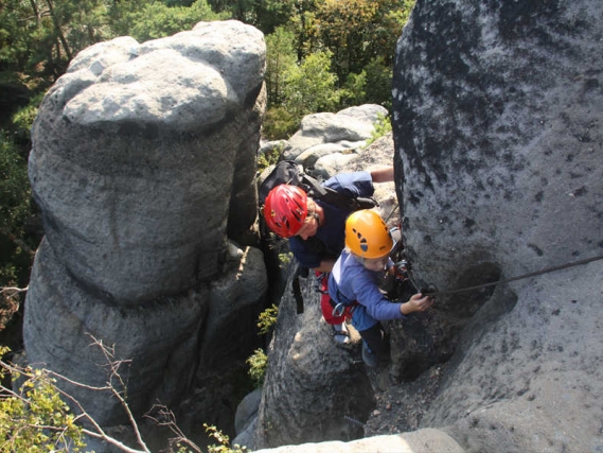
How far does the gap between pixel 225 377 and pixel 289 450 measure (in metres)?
8.43

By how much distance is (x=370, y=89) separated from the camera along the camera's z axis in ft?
52.2

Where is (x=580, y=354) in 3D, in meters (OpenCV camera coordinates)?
(1.86, 0.85, 3.57)

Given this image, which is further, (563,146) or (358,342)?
(358,342)

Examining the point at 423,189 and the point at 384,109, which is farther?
the point at 384,109

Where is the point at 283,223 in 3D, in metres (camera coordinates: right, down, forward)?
(-0.18, -0.03, 5.29)

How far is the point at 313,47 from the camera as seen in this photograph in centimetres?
1794

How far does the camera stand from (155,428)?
11.1 meters

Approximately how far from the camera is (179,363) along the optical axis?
10431 mm

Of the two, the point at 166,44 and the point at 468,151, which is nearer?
the point at 468,151

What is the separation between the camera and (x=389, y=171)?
5861 millimetres

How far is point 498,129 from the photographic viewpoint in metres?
3.92

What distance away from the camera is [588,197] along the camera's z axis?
12.4 ft

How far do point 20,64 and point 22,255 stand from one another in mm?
8276

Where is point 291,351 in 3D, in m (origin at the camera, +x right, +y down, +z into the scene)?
(-0.12, 1.61, 6.92)

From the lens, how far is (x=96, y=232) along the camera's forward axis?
26.9 ft

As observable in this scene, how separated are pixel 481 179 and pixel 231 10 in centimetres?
1599

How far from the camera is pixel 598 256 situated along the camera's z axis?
12.4 feet

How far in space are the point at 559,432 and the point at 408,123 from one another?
2514 mm

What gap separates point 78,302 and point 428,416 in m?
6.92

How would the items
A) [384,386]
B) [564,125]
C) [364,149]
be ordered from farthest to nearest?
[364,149] → [384,386] → [564,125]

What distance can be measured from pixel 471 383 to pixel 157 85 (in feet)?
17.9

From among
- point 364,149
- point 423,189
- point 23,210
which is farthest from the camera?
point 23,210
